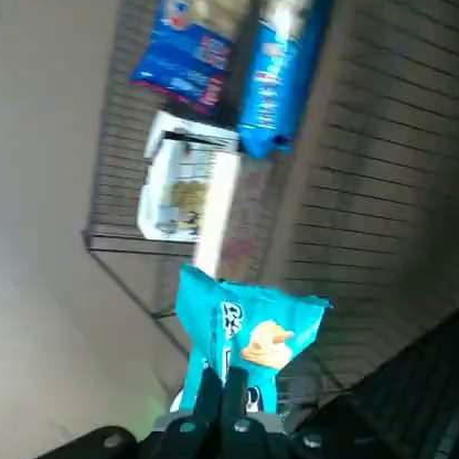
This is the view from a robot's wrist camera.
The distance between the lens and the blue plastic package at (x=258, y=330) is 0.152 metres.
